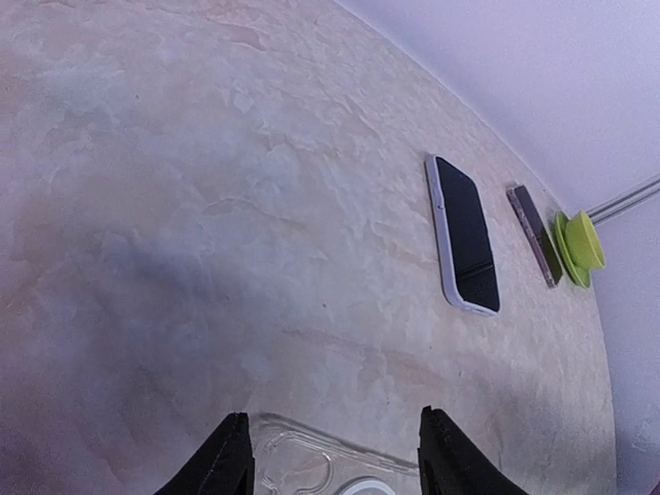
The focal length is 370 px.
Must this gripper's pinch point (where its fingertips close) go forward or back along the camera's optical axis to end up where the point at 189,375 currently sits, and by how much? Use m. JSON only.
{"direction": "forward", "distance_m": 0.046}

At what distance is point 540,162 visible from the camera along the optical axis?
0.625m

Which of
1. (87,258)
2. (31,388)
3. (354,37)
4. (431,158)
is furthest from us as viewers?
(354,37)

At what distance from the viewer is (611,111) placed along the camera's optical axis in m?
0.488

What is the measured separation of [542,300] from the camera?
1.324 ft

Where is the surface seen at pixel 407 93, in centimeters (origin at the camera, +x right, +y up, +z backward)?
(8.7, 17.5, -38.2)

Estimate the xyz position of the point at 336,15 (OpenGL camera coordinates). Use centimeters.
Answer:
(0.6, 27.1, -36.7)

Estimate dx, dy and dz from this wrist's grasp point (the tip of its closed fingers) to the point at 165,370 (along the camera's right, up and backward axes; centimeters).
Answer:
(-7.0, 0.0, -4.1)

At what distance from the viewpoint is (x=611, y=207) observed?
69.2 cm

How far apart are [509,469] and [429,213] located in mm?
235

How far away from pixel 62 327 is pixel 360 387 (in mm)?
151

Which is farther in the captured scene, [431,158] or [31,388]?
[431,158]

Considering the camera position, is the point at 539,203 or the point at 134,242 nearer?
the point at 134,242

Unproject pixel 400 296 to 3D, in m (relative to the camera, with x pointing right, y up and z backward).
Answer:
(0.046, -0.032, -0.240)

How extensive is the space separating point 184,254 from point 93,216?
0.047 meters

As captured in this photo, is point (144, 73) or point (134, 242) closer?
point (134, 242)

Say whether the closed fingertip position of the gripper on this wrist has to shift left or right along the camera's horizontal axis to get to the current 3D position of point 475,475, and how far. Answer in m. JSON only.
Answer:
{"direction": "right", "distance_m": 0.028}

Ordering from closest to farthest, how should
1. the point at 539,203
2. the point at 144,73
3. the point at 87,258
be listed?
the point at 87,258 < the point at 144,73 < the point at 539,203

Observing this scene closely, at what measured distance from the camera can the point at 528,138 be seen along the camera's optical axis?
57.7 cm

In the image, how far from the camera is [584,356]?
45.4cm

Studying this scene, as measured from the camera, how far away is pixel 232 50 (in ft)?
0.774

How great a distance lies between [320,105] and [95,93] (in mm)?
167

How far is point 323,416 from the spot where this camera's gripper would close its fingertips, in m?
0.084

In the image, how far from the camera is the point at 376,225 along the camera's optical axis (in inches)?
9.97

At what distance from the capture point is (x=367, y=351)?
0.205m

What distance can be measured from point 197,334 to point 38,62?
0.178 m

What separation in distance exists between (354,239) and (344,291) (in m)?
0.038
